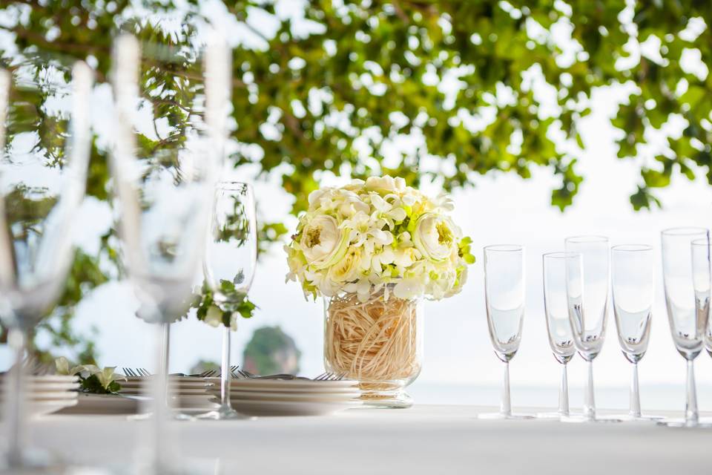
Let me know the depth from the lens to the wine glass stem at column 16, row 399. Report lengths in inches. approx. 32.0 inches
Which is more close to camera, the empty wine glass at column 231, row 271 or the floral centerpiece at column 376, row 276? the empty wine glass
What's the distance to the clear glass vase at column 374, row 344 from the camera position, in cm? approx. 136.3 centimetres
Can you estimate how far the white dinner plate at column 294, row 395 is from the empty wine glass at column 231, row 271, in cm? approx. 13.6 centimetres
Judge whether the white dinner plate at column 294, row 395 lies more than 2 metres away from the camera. no
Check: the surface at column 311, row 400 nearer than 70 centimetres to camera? no
